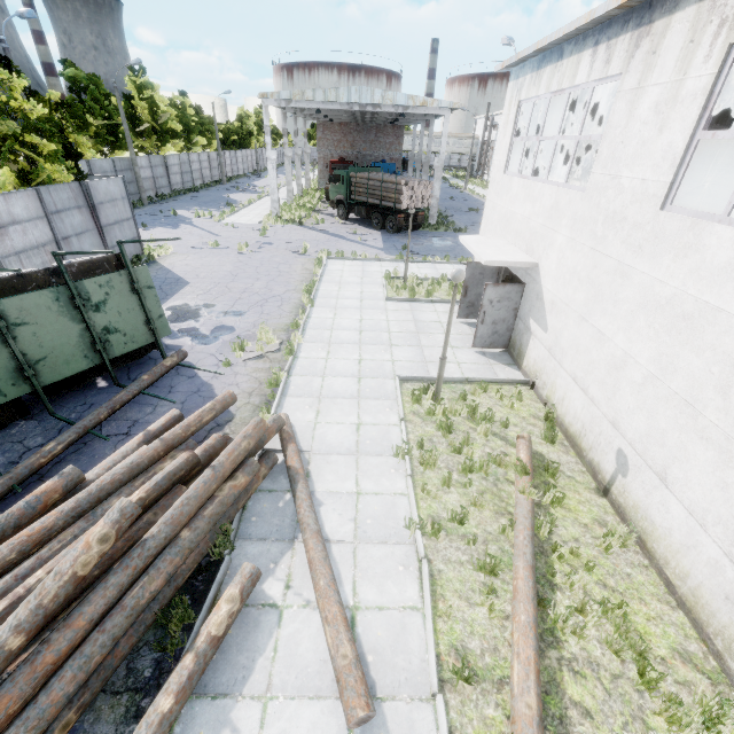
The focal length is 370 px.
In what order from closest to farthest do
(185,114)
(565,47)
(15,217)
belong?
(565,47) → (15,217) → (185,114)

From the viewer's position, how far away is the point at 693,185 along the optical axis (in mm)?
14156

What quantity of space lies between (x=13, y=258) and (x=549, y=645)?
1791cm

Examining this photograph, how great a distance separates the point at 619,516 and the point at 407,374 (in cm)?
577

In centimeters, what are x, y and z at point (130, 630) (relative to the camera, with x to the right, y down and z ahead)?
(-298, 332, 462)

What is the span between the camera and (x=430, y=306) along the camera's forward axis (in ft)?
49.5

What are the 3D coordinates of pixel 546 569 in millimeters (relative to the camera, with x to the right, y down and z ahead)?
(2810, 3169, 5746)

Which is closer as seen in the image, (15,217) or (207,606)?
(207,606)

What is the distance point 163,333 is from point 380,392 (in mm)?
6441

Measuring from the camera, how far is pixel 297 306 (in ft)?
47.6

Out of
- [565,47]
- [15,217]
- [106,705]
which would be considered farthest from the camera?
[15,217]

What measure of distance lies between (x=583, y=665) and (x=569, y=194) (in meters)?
9.09

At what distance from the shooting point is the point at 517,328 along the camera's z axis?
1127 cm

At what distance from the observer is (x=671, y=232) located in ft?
19.0

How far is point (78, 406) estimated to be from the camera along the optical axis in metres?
8.76

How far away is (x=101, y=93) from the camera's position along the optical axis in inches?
1276

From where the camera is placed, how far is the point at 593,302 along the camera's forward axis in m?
7.66

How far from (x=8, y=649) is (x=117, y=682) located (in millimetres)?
1278

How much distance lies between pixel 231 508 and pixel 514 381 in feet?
26.1

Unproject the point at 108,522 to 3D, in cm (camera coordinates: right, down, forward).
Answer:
(-332, 200, 471)

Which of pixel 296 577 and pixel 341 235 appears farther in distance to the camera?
pixel 341 235

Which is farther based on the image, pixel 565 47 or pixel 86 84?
pixel 86 84

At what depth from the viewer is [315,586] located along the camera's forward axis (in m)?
5.21
